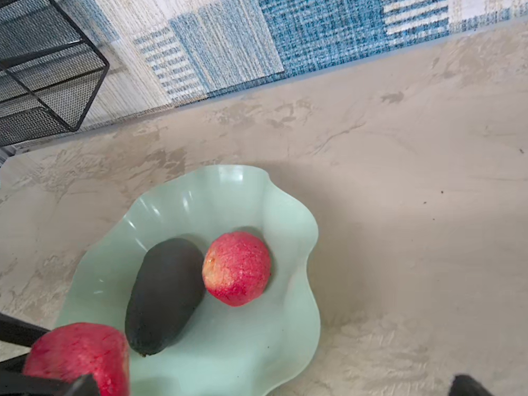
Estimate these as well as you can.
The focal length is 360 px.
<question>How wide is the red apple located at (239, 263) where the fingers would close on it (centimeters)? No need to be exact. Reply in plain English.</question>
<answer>A grasp on the red apple located at (239, 263) requires a jaw opening of about 5 centimeters.</answer>
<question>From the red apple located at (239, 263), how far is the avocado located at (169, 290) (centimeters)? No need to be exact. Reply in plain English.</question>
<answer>The distance of the red apple located at (239, 263) from the avocado located at (169, 290) is about 6 centimeters.</answer>
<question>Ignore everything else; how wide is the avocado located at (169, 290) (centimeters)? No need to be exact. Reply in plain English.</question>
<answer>A grasp on the avocado located at (169, 290) requires a jaw opening of about 6 centimeters.</answer>
